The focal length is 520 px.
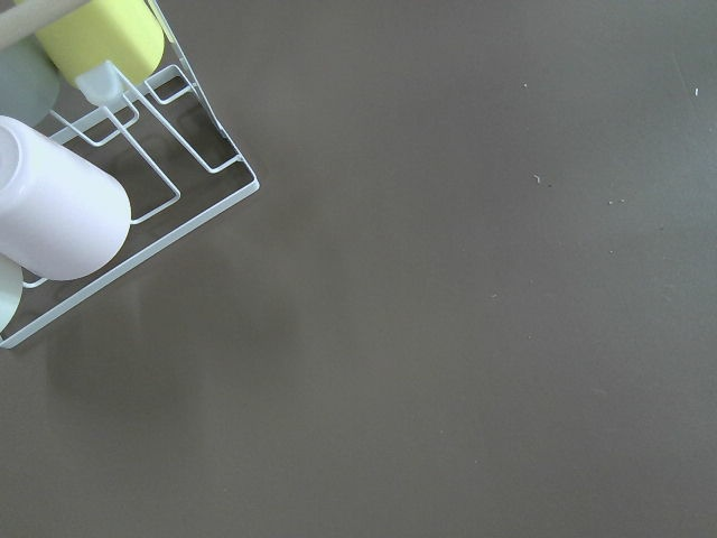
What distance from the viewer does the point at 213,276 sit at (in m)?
0.40

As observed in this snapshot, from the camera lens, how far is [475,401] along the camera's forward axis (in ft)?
1.25

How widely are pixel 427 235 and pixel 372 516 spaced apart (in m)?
0.21

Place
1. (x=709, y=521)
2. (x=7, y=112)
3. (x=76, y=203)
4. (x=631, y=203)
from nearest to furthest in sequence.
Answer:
(x=76, y=203), (x=7, y=112), (x=709, y=521), (x=631, y=203)

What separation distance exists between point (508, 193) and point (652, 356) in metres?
0.16

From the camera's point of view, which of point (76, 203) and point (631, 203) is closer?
point (76, 203)

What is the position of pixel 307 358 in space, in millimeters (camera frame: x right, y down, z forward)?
(-38, 64, 387)

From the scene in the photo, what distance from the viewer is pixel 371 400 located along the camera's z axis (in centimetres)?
37.9

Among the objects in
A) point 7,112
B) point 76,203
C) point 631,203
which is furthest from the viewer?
point 631,203

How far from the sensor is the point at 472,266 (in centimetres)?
40.6

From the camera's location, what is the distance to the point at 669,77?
45.0cm

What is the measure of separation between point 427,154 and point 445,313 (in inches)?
5.26

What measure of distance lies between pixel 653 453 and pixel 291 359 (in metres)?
0.27

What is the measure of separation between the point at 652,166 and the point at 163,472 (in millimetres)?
447

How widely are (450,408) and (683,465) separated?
6.65 inches

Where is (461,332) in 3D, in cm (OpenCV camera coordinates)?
(7.7, 4.5, 39.3)

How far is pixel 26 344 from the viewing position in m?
0.39

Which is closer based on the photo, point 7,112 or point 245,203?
point 7,112

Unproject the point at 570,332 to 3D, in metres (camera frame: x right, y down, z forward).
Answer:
(0.160, 0.045, 0.393)

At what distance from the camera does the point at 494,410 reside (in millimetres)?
378

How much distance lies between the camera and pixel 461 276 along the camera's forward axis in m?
0.40

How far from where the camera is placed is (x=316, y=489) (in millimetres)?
364

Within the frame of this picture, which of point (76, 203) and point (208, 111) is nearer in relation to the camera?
point (76, 203)
